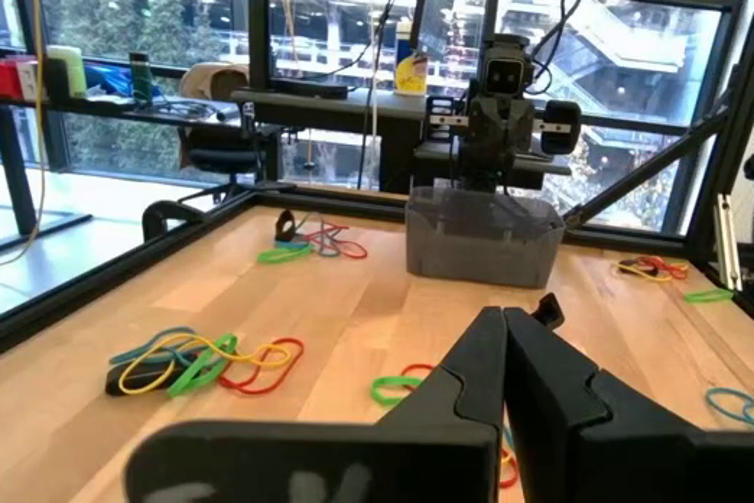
the small dark grey rectangular bin at pixel (486,237) longest dimension (mm) = 181
the small dark grey rectangular bin at pixel (486,237) depth estimate (mm) = 552
estimated width of the small dark grey rectangular bin at pixel (486,237) (mm) = 107
